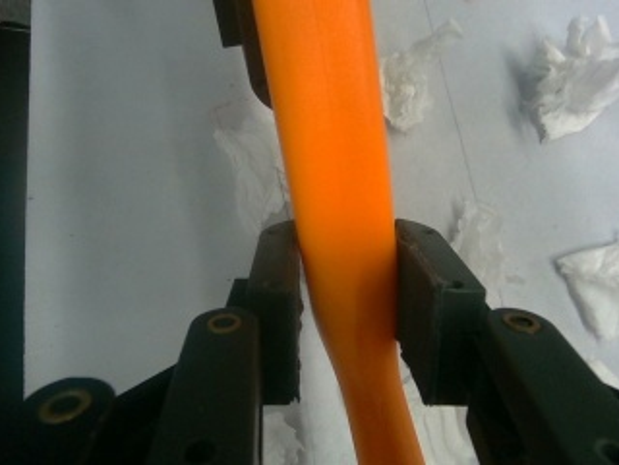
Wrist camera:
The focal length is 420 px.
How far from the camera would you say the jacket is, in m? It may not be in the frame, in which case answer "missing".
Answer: missing
Please determine how far apart the orange handle at (335, 146) and the spot at (200, 175) are. Give it in m. It may not be in the frame, in which case answer "missing".
Answer: 0.119
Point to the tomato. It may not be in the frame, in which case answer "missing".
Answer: missing
